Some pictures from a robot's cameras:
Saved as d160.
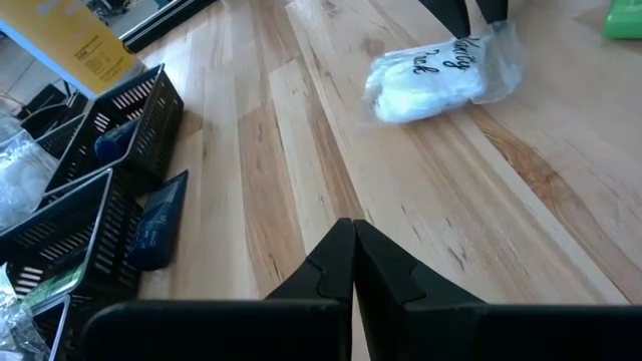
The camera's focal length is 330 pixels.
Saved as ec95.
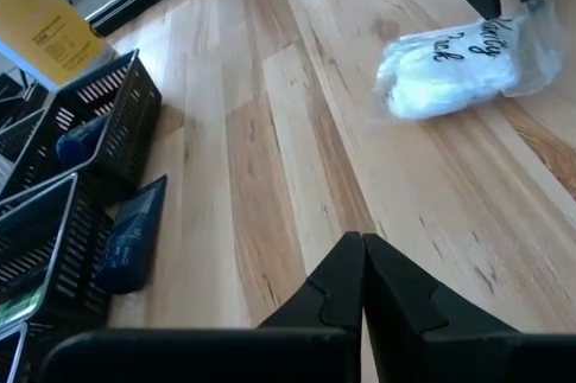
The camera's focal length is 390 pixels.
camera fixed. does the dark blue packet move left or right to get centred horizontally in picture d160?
Right.

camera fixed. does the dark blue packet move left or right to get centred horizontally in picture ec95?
Right.

